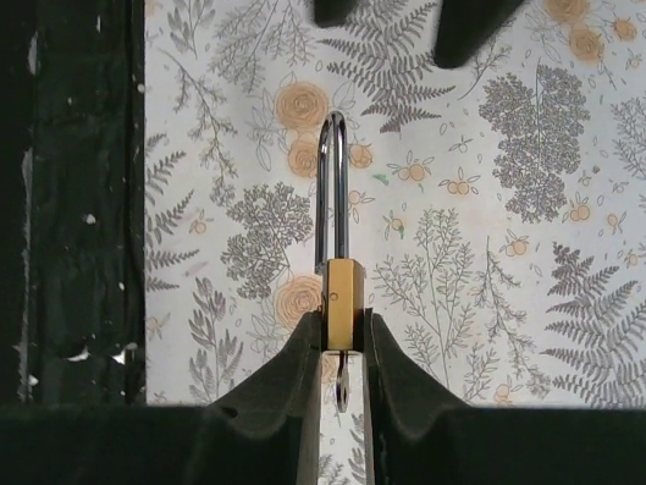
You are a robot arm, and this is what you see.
Find the real distance, not the image one, between point (153, 62) and point (261, 254).
A) 27 cm
B) 16 cm
B) 16 cm
Find the depth of point (286, 39).
A) 112 cm
B) 194 cm
C) 64 cm
D) 37 cm
D) 37 cm
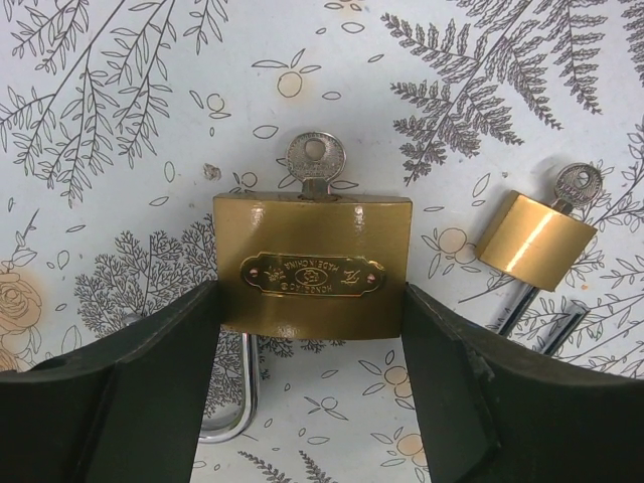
Find the real distance, not the image one, between point (344, 458) and point (229, 113).
A) 10 cm
B) 15 cm
B) 15 cm
Find the depth of point (22, 285).
A) 8 cm
B) 16 cm
B) 16 cm
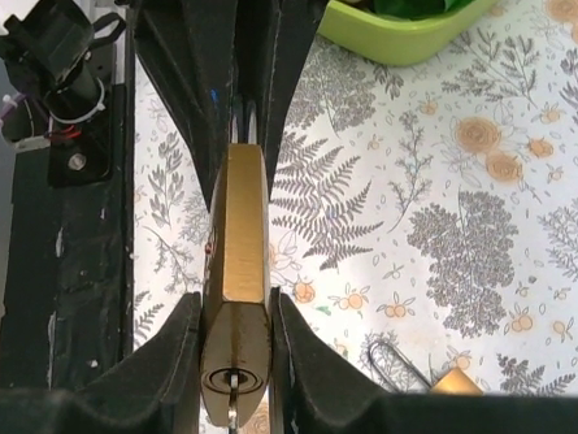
Find the real distance, not the image one, between point (368, 365) and point (308, 166).
A) 12 cm
B) 30 cm
C) 19 cm
C) 19 cm
Find the depth of point (476, 4).
A) 48 cm
B) 69 cm
A) 48 cm
